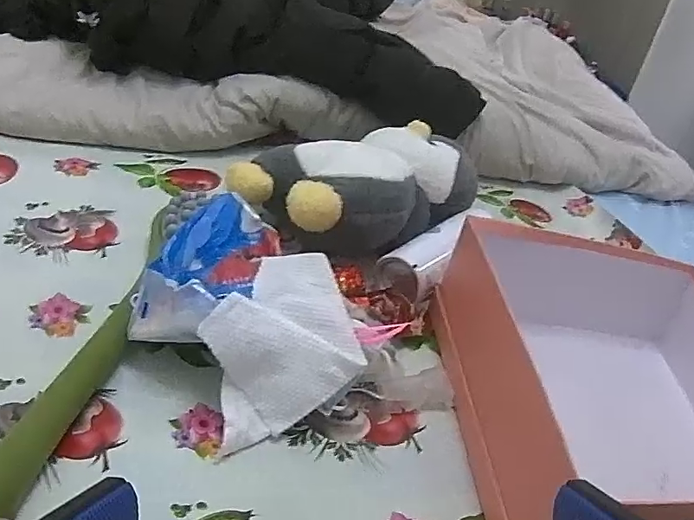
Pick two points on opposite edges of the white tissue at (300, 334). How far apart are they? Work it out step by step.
Physical size ≈ 11.0 cm
Opposite edges: (222, 366), (349, 316)
Size in the image = √((349 - 222)² + (366 - 316)²) = 136 px
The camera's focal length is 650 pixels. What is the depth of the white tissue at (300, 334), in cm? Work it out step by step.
Distance from the camera = focal length × physical size / size in the image = 650 × 11.0 / 136 = 52.6 cm
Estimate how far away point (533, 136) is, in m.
0.991
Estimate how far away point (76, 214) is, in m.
0.663
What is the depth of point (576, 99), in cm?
128.5
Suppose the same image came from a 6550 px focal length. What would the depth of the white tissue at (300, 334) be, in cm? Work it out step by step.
Distance from the camera = focal length × physical size / size in the image = 6550 × 11.0 / 136 = 529.8 cm
